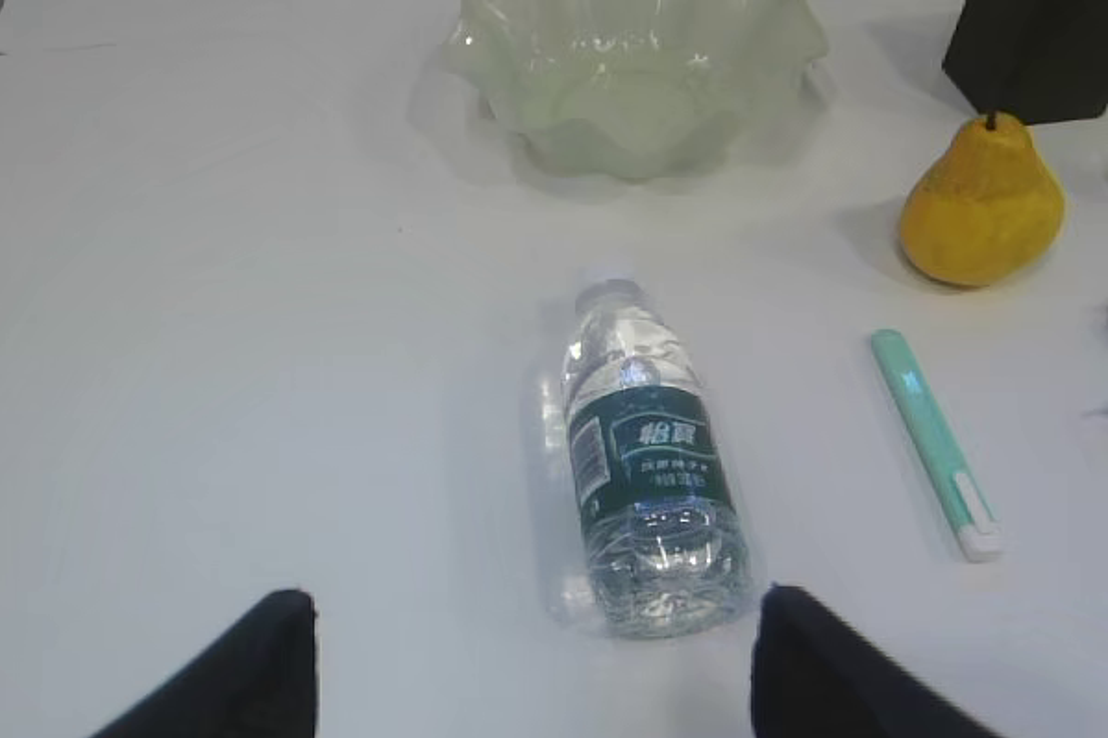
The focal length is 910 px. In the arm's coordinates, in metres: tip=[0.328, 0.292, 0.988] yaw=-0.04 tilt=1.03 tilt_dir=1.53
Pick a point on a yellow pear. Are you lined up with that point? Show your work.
Yellow pear: at (983, 213)
Spot straight below the gripper: below the picture
Error right in the picture ~ 0.215 m
Error up in the picture ~ 0.291 m
Picture right, in the arm's axes = (cos(yaw), sin(yaw)) = (cos(-0.04), sin(-0.04)) = (0.999, -0.040)
Picture up, in the arm's axes = (-sin(yaw), cos(yaw)) = (0.040, 0.999)
Move = error right * picture right + error up * picture up = 0.215 * (0.999, -0.040) + 0.291 * (0.040, 0.999) = (0.226, 0.282) m
Goal = tip + move = (0.328, 0.292) + (0.226, 0.282) = (0.554, 0.574) m
Length of the move = sqrt(0.226**2 + 0.282**2) = 0.361 m
Lined up (within 0.02 m)? 0.361 >= 0.02, so no
